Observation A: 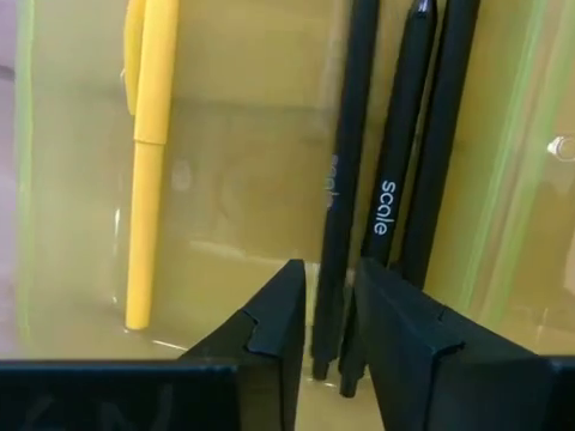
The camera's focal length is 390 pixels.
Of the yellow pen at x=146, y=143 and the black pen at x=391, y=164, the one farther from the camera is the yellow pen.
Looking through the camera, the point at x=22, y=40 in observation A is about 17 centimetres away.
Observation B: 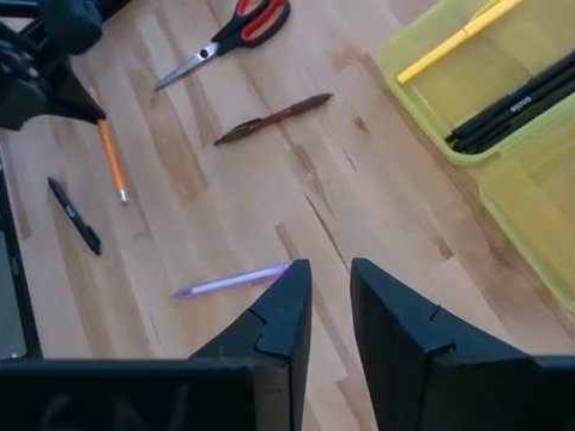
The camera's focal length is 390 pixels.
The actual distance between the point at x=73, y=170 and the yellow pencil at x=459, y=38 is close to 48 centimetres.
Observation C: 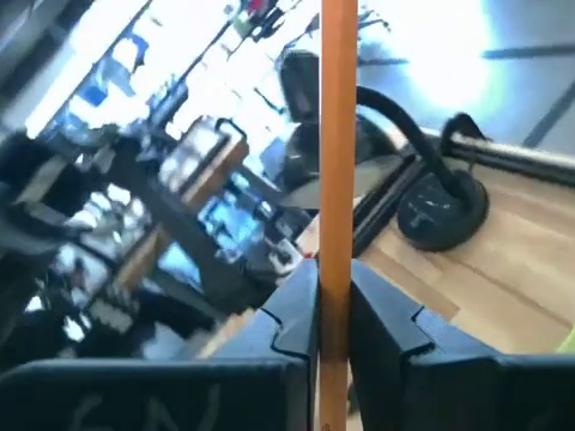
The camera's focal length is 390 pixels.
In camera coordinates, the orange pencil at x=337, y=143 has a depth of 8 centimetres.
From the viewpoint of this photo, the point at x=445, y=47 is 258 centimetres away.
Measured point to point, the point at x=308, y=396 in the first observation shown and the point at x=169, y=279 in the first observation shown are 8 centimetres apart.
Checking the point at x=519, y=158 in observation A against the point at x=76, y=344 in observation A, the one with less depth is the point at x=519, y=158 in observation A.
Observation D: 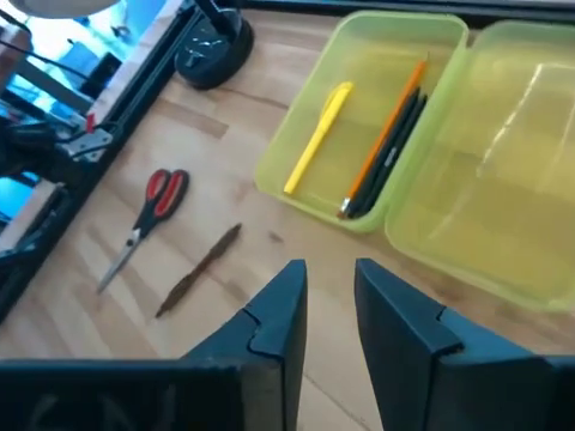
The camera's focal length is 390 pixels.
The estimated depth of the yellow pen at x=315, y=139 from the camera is 40 centimetres.
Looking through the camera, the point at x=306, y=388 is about 32 centimetres away.
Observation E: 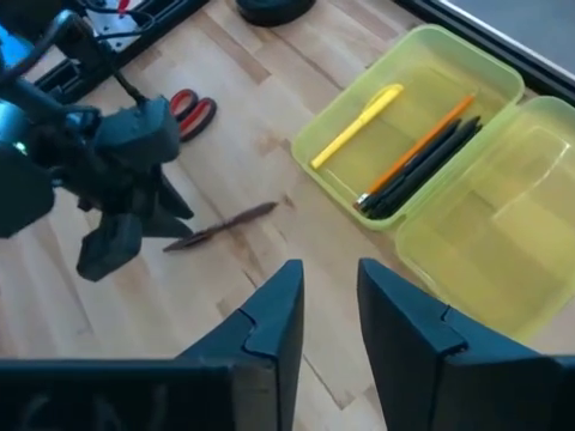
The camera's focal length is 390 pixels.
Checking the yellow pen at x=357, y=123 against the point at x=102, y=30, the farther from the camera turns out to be the point at x=102, y=30.
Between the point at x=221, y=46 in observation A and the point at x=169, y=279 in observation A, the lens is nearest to the point at x=221, y=46 in observation A.
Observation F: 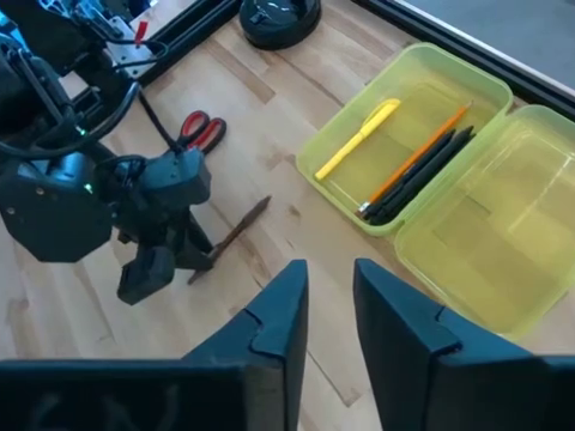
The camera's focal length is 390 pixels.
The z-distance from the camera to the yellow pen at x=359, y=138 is 46 centimetres.
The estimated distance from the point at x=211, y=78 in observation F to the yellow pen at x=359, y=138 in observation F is 28 centimetres.
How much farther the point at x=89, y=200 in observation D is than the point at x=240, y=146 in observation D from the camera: 14 centimetres.
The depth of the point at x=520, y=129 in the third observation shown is 168 centimetres.
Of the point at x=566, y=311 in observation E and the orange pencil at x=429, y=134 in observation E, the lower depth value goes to the point at x=566, y=311 in observation E.
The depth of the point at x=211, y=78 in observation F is 61 centimetres.
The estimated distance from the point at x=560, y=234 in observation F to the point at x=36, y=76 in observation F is 46 centimetres.
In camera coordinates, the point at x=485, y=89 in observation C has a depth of 202 centimetres.
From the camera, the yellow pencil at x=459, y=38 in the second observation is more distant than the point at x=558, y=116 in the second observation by 6 centimetres.
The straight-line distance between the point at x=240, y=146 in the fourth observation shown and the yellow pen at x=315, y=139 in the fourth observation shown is 12 centimetres.
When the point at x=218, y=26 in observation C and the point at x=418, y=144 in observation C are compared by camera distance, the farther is the point at x=218, y=26 in observation C.
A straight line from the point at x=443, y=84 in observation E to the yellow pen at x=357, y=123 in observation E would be 11 centimetres long.
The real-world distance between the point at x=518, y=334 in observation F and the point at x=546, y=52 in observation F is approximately 148 centimetres.
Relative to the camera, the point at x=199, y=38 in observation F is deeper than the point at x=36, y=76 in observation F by 35 centimetres.
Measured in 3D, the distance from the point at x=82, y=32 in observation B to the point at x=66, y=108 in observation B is 10 centimetres.
